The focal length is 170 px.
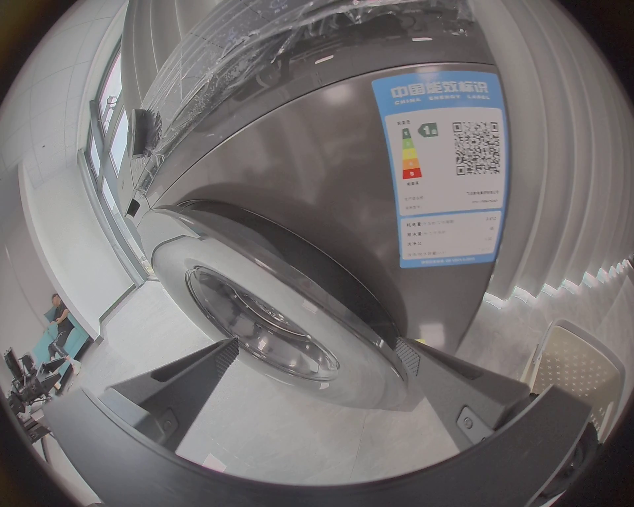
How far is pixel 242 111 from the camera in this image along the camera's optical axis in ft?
0.267

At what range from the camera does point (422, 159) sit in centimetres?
7.1

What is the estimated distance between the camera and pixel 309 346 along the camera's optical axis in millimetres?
368

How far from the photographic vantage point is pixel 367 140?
75mm

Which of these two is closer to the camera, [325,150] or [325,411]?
[325,150]

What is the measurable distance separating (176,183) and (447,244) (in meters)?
0.238

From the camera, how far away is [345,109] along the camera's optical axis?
0.069m

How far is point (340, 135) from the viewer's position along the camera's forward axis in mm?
78

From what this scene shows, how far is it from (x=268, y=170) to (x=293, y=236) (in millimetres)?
50

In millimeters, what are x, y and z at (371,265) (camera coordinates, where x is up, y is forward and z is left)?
(-8, 118, -39)

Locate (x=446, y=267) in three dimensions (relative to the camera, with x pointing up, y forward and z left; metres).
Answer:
(-0.010, 0.098, -0.087)

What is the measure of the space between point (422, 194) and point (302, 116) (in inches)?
3.01

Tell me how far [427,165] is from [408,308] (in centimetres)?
11.0

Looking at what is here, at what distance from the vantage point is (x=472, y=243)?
8.3 centimetres

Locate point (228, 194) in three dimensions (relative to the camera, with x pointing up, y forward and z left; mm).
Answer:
(48, 125, 71)

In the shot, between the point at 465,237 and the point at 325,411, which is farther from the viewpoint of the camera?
the point at 325,411

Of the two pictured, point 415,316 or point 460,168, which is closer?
point 460,168

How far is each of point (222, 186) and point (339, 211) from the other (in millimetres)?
96

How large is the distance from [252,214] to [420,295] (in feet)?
0.474

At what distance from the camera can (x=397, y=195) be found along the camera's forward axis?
0.282 feet

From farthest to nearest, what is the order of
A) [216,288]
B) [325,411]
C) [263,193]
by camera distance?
[325,411] > [216,288] > [263,193]

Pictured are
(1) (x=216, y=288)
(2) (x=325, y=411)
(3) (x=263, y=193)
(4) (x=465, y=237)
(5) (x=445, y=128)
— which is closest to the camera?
(5) (x=445, y=128)

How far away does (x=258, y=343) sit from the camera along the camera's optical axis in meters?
0.385
